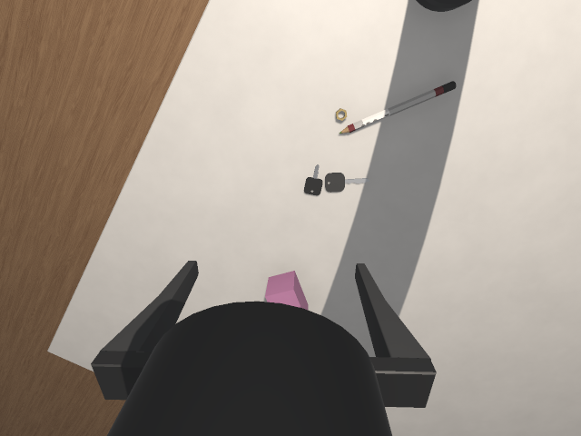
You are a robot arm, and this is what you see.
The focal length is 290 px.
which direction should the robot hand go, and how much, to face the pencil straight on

right 0.136 m, then up 0.062 m

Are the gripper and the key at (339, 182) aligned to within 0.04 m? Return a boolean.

false

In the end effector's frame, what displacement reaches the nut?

right 0.069 m, then up 0.051 m, then forward 0.257 m

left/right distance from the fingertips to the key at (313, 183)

right 0.034 m

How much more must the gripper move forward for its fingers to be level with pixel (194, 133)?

approx. 0.267 m

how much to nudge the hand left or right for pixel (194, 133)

left 0.125 m

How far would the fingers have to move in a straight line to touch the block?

approx. 0.287 m

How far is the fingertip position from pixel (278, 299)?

approx. 0.297 m

